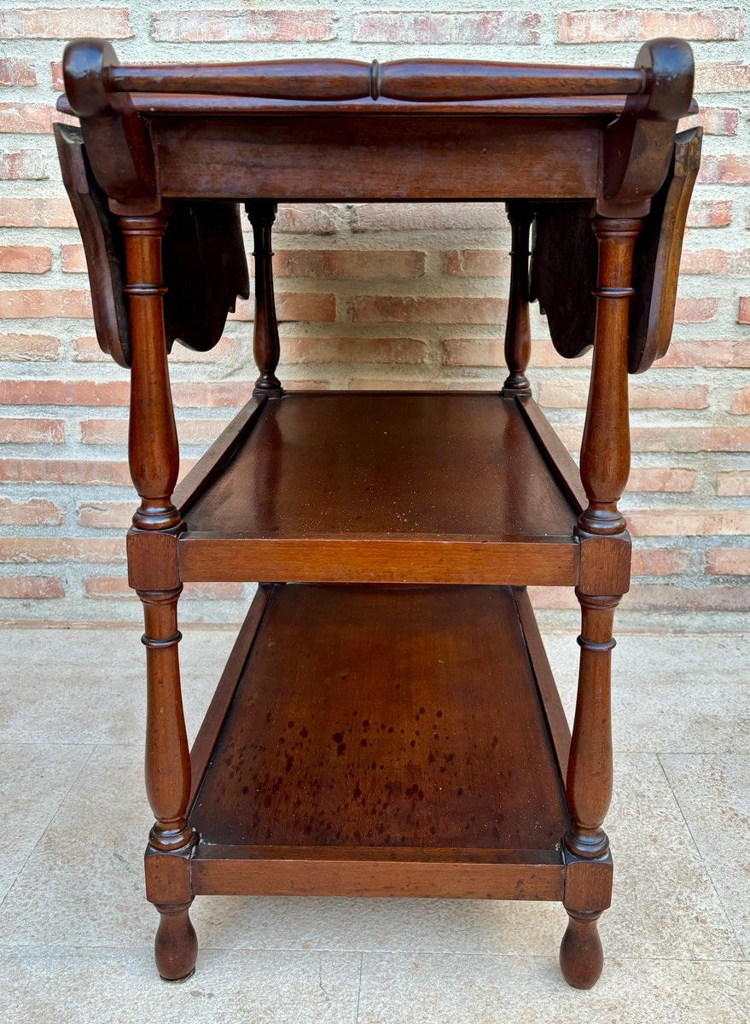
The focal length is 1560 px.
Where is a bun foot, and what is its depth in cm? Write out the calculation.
Pixel: (581, 951)
Edges: (581, 987), (582, 913)
Size in pixels = √((582 − 581)² + (987 − 913)²) = 74 px
Physical size ≈ 6.9 cm
Distance from the camera = focal length × physical size ÷ size in pixels = 1560 × 6.9 ÷ 74 = 145.5 cm
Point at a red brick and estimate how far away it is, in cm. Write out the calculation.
Pixel: (448, 26)
Edges: (353, 26), (536, 26)
Size in pixels = 536 − 353 = 183 px
Physical size ≈ 23.4 cm
Distance from the camera = focal length × physical size ÷ size in pixels = 1560 × 23.4 ÷ 183 = 199.5 cm
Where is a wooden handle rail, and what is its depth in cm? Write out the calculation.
Pixel: (381, 80)
Edges: (111, 80), (643, 80)
Size in pixels = 643 − 111 = 532 px
Physical size ≈ 40.7 cm
Distance from the camera = focal length × physical size ÷ size in pixels = 1560 × 40.7 ÷ 532 = 119.3 cm
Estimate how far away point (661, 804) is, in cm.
175.4
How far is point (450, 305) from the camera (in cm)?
211.8
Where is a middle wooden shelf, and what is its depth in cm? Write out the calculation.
Pixel: (384, 492)
Edges: (175, 496), (578, 490)
Size in pixels = √((578 − 175)² + (496 − 490)²) = 403 px
Physical size ≈ 38.8 cm
Distance from the camera = focal length × physical size ÷ size in pixels = 1560 × 38.8 ÷ 403 = 150.2 cm
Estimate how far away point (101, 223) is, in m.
1.302
